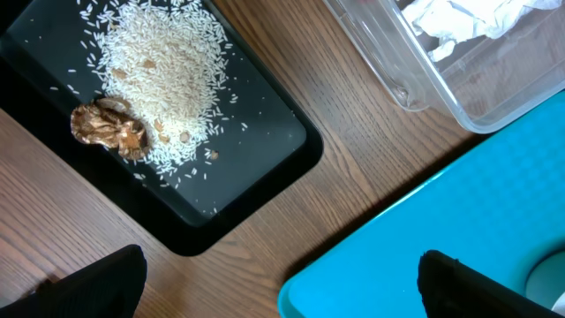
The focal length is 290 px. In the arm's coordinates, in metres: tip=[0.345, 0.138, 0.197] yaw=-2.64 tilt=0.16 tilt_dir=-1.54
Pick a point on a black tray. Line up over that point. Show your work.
Black tray: at (269, 154)
Where the gripper would land: (269, 131)
Offset right in the picture ≈ 0.000 m
Offset up in the picture ≈ -0.024 m
Picture right, in the arm's axes = (cos(yaw), sin(yaw)) = (cos(-2.64), sin(-2.64)) = (-0.877, -0.481)
Picture up, in the arm's axes = (-sin(yaw), cos(yaw)) = (0.481, -0.877)
Move = offset right × picture right + offset up × picture up = 0.000 × (-0.877, -0.481) + (-0.024) × (0.481, -0.877) = (-0.012, 0.021) m
New position = tip + move = (0.345, 0.138) + (-0.012, 0.021) = (0.333, 0.159) m
Distance to move = √((-0.012)² + 0.021²) = 0.024 m
Already lined up (within 0.02 m)? 0.024 ≥ 0.02, so no
